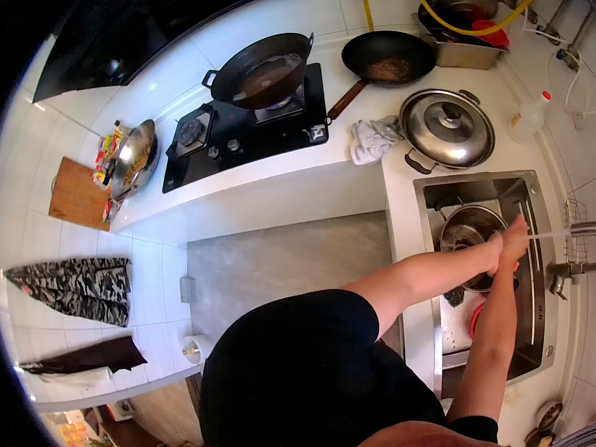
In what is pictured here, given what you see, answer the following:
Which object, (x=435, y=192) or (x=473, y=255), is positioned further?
(x=435, y=192)

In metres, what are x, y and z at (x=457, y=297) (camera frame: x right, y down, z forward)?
(0.504, 0.239, 0.573)

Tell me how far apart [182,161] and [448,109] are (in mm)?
1090

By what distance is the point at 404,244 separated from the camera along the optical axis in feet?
1.705

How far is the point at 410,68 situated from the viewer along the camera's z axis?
605mm

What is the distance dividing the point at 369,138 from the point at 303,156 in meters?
0.199

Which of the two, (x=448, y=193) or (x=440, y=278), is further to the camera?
(x=448, y=193)

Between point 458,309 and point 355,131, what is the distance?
65.1 cm

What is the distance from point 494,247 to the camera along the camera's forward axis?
326 mm

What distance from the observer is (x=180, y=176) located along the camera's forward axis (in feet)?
3.282

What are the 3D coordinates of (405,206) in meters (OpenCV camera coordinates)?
(0.275, -0.046, 0.539)

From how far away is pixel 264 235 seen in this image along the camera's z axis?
5.040ft

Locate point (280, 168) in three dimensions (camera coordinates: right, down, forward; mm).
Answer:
(-52, -158, 643)

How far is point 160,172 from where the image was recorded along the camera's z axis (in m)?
0.921

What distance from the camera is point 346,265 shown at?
1.301m

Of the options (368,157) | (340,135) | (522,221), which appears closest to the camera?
(522,221)

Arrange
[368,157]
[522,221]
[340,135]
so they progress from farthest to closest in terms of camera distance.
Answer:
[340,135]
[368,157]
[522,221]

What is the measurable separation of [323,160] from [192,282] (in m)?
1.553

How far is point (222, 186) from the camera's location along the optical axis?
2.320ft

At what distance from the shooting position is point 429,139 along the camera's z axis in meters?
0.509

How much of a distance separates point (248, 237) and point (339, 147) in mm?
1073

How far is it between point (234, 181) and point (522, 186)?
35.36 inches

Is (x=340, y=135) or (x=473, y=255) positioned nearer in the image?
(x=473, y=255)
